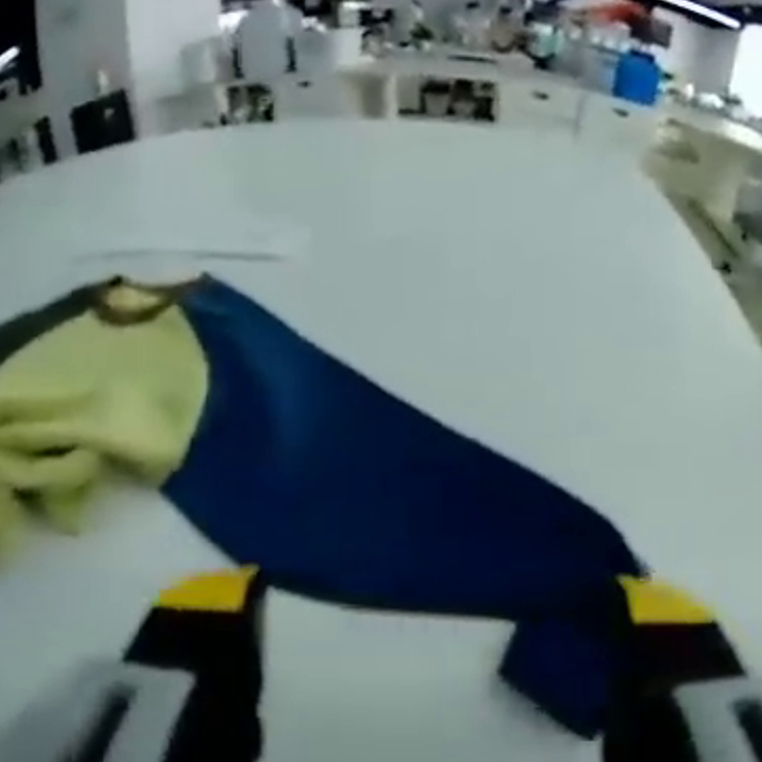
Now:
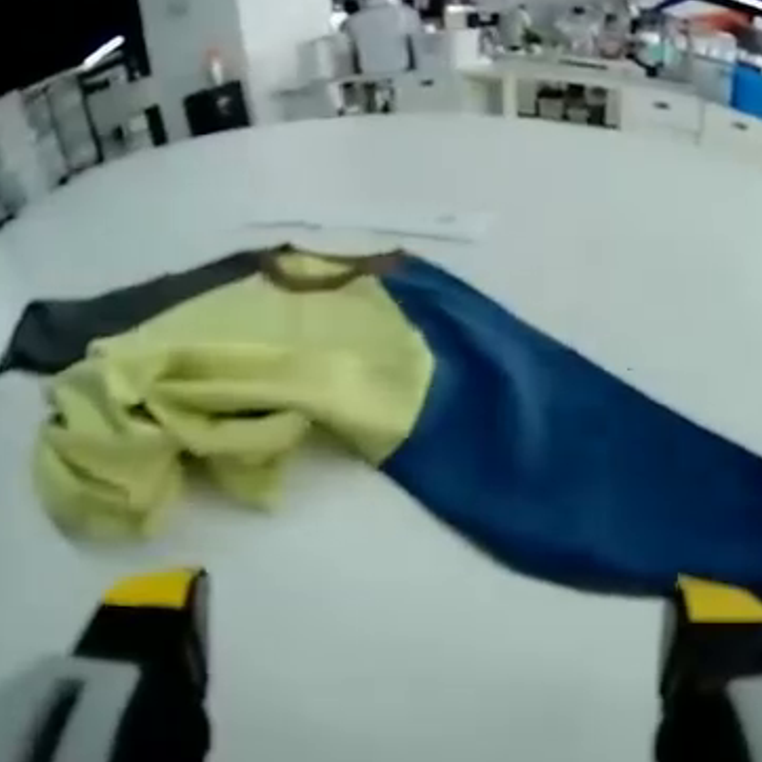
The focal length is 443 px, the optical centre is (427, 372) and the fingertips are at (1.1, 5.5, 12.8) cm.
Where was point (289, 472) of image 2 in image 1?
[94, 499]
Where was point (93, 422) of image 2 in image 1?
out of view
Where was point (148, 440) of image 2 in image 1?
out of view
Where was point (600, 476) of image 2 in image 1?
[348, 493]
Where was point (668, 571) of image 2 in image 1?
[415, 587]
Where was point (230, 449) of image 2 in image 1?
[43, 483]
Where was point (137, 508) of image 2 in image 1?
out of view
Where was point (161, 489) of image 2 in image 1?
[2, 520]
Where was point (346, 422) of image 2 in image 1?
[128, 453]
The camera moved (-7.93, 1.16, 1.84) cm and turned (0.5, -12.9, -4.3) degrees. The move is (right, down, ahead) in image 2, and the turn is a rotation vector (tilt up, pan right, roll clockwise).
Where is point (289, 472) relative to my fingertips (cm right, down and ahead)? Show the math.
In image 1: (94, 499)
Lens distortion: too large to triangulate
Depth: about 21.5 cm
Right of the camera: about -7.0 cm
Down from the camera: about 5.1 cm
From the fingertips = (right, down, depth) - fingertips = (-7.0, 5.1, 21.5) - (1.1, 5.5, 12.8) = (-8.1, -0.4, 8.7) cm
Would closing now pinch that exact spot? no
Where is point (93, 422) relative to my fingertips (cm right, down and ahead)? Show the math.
In image 1: out of view, so can't triangulate
Depth: about 17.3 cm
Right of the camera: about -16.6 cm
Down from the camera: about 2.5 cm
From the fingertips = (right, down, depth) - fingertips = (-16.6, 2.5, 17.3) - (1.1, 5.5, 12.8) = (-17.7, -3.0, 4.5) cm
Would closing now pinch that exact spot? no
